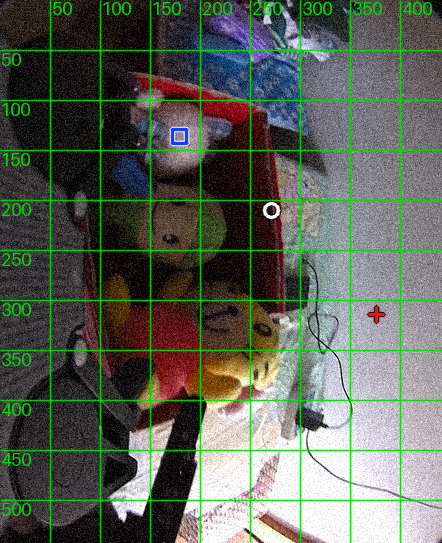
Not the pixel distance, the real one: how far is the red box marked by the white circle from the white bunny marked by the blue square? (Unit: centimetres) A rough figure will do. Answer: about 12 cm
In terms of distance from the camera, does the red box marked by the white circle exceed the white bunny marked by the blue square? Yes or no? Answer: yes
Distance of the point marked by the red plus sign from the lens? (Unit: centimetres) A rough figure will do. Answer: about 55 cm
